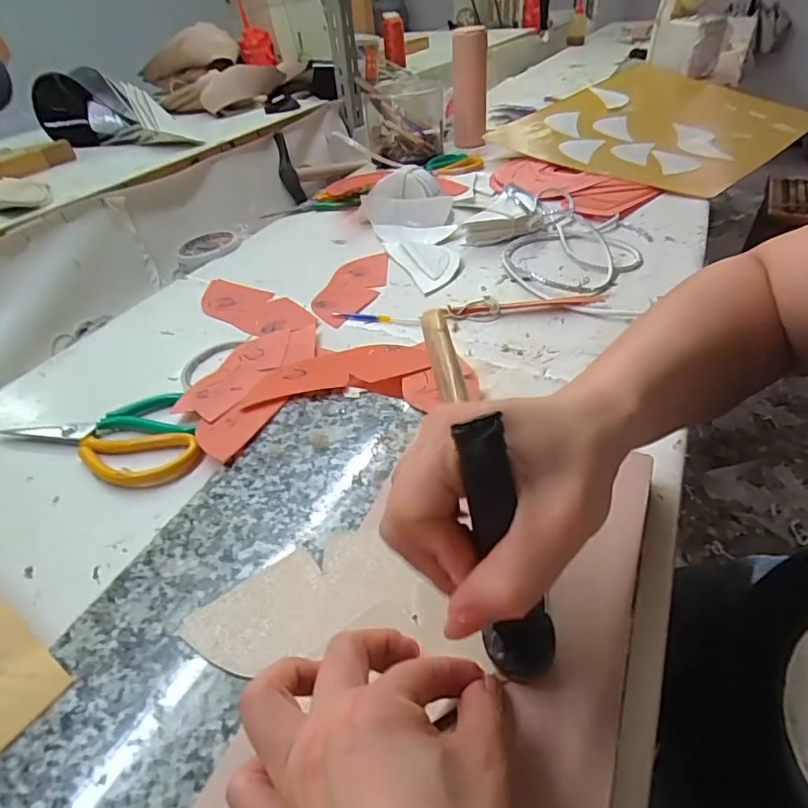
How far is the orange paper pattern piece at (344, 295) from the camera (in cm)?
61.7
